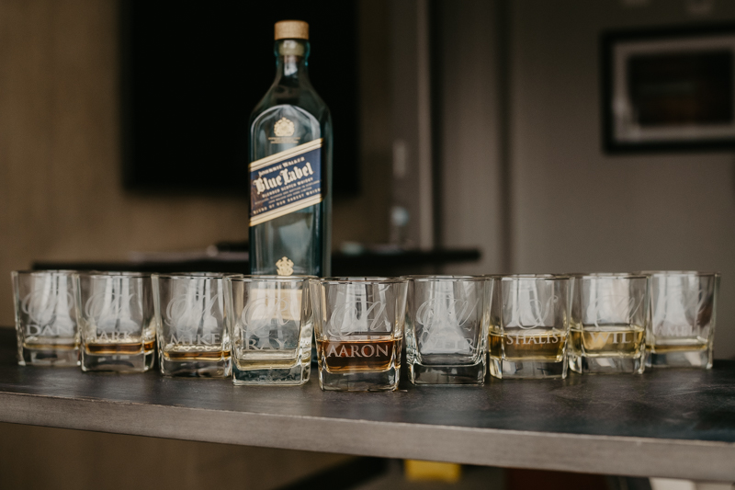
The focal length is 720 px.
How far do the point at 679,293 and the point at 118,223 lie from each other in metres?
1.90

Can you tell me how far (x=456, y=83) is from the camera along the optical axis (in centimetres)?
427

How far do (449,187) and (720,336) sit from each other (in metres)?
3.47

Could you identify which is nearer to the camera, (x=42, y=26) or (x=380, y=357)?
(x=380, y=357)

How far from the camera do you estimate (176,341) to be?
70 cm

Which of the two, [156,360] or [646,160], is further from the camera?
[646,160]

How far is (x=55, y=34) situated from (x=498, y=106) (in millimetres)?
2745

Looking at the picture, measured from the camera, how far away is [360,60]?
3.94 metres

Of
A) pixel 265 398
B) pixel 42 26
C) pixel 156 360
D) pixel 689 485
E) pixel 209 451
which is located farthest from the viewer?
pixel 209 451

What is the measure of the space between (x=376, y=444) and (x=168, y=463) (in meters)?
2.02

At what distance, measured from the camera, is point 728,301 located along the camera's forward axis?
153 inches

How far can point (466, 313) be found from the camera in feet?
2.16

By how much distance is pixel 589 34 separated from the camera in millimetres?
4113

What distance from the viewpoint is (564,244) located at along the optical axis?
419 centimetres

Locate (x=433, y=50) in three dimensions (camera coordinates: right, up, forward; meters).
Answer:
(0.38, 1.14, 4.19)

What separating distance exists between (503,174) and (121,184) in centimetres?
255

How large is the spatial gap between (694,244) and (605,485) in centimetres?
280

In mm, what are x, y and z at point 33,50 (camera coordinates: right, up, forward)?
(-927, 540, 1984)

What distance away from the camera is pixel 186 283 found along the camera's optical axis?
0.70 m

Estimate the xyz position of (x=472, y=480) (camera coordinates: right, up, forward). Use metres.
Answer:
(0.46, -1.02, 3.11)

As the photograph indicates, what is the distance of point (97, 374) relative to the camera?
2.37ft

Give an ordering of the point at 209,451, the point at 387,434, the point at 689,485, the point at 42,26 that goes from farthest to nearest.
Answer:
the point at 209,451
the point at 42,26
the point at 689,485
the point at 387,434
